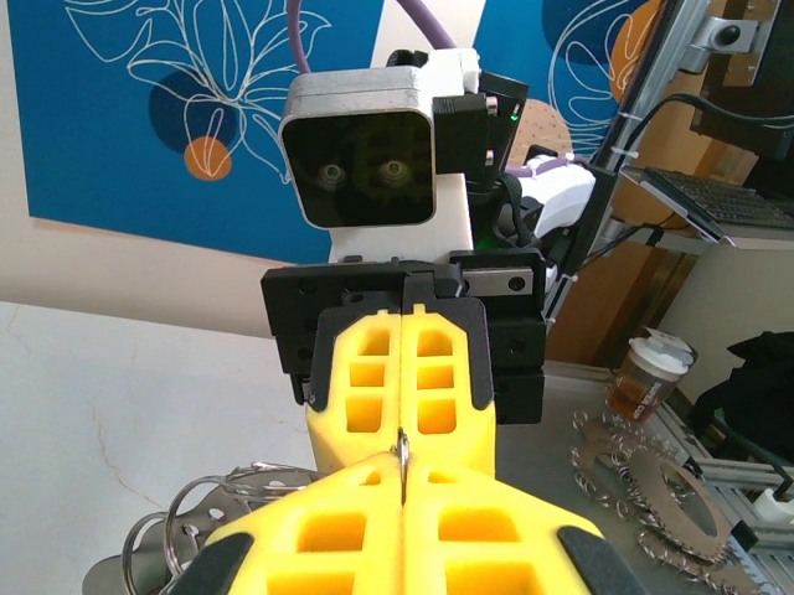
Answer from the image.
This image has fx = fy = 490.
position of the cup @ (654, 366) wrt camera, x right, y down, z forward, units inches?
(16.2, 4.4, 30.7)
